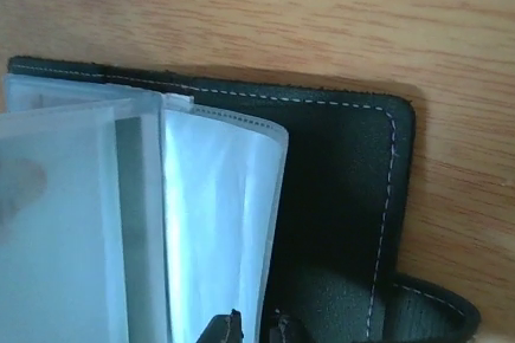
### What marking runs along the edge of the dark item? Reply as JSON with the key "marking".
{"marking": "a line of light stitching"}

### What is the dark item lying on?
A wooden surface

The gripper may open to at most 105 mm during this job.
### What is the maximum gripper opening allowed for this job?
105 mm

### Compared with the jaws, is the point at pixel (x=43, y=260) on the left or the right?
left

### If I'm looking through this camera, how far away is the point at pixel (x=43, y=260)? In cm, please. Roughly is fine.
12cm

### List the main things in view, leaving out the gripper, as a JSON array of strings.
["dark wallet-like cover with a tab", "clear plastic sleeves", "wooden surface"]

